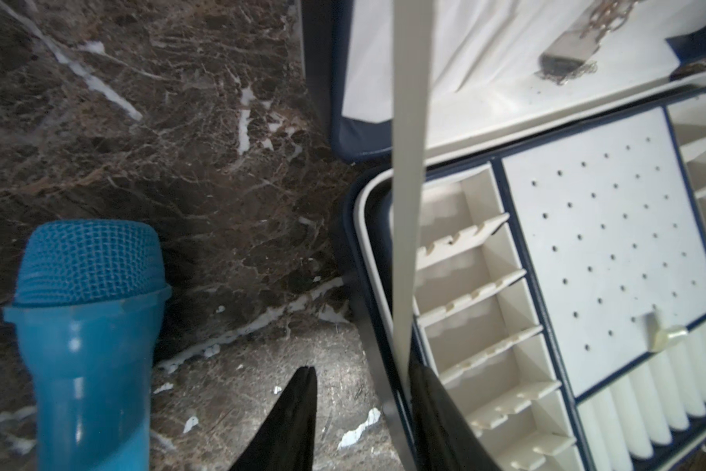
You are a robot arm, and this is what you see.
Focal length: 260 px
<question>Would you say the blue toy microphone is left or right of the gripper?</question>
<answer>left</answer>
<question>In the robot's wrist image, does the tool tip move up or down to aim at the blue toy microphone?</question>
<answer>up</answer>
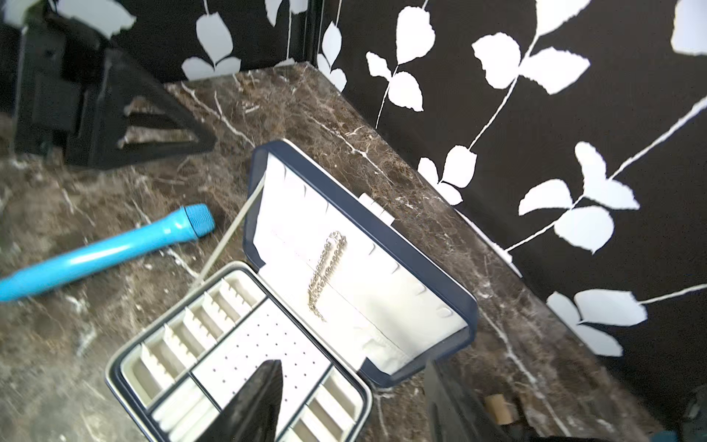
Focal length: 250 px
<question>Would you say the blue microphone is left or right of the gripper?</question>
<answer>left</answer>
